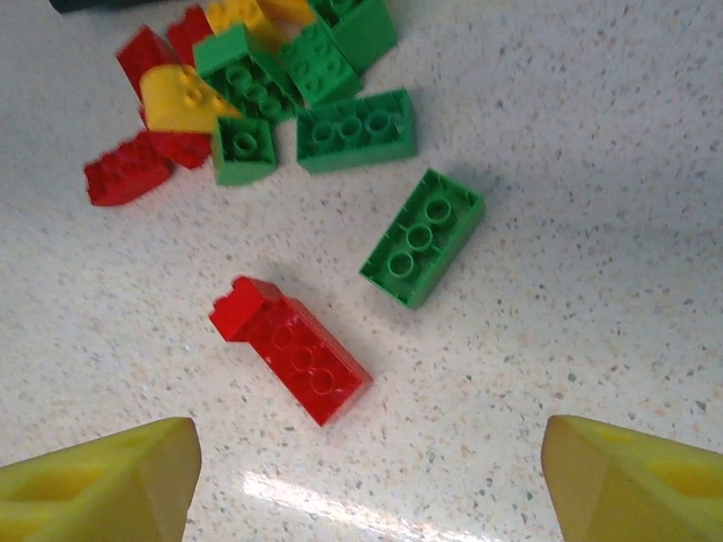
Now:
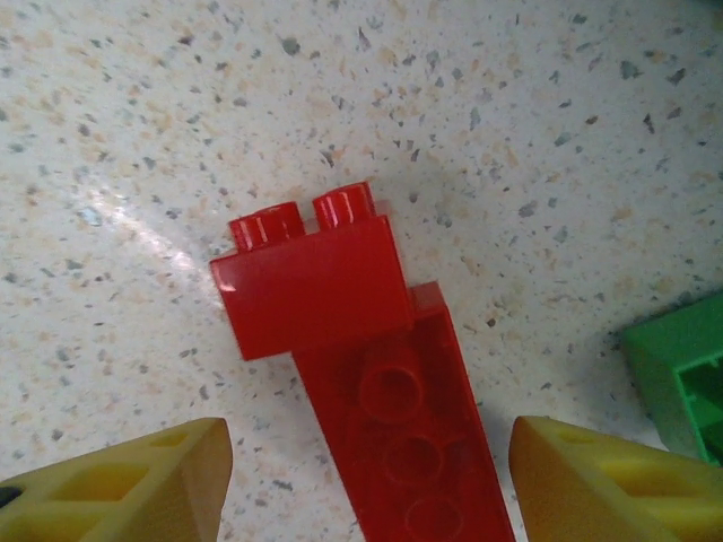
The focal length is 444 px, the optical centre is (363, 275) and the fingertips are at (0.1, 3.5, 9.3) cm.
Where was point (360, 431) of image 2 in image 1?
[279, 357]
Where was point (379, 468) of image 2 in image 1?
[292, 369]
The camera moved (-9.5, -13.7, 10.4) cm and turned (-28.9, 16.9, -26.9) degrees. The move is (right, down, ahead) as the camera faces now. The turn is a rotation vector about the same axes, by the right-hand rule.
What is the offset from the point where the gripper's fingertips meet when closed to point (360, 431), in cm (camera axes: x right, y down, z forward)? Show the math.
In image 1: (279, 357)
Lens distortion: small
With the camera's turn undone = (279, 357) rotated by (28.9, -16.9, 26.9) degrees = (146, 37)
Shift in y = 37 - 431 = -394 px
Pixels from centre = 37 - 275 = -238 px
Depth = (focal length * move down - pixels from centre * move ahead) / shift = (444 * (-13.7) - (-238) * 10.4) / (-394) = (-6082.8 - (-2475.2)) / (-394) = -3607.6 / (-394) = 9.2 cm
Right of the camera = (x - centre x) * depth / focal length = (360 - 363) * 9.2 / 444 = -0.1 cm
Down from the camera = (y - centre y) * depth / focal length = (431 - 275) * 9.2 / 444 = 3.2 cm
Offset = (right, down, depth) - fingertips = (-0.1, 3.2, 9.2) - (0.1, 3.5, 9.3) = (-0.2, -0.3, -0.1) cm
If I closed now, would that point be between the fingertips? yes
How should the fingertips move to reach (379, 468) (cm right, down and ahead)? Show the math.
In image 1: (292, 369)
Lens distortion: small
With the camera's turn undone = (292, 369) rotated by (28.9, -16.9, 26.9) degrees = (158, 59)
Shift in y = 59 - 468 = -409 px
Pixels from centre = 59 - 275 = -216 px
Depth = (focal length * move down - pixels from centre * move ahead) / shift = (444 * (-13.7) - (-216) * 10.4) / (-409) = (-6082.8 - (-2246.4)) / (-409) = -3836.4 / (-409) = 9.4 cm
Right of the camera = (x - centre x) * depth / focal length = (379 - 363) * 9.4 / 444 = 0.3 cm
Down from the camera = (y - centre y) * depth / focal length = (468 - 275) * 9.4 / 444 = 4.1 cm
Offset = (right, down, depth) - fingertips = (0.3, 4.1, 9.4) - (0.1, 3.5, 9.3) = (0.2, 0.6, 0.1) cm
If I closed now, would that point be between the fingertips? yes
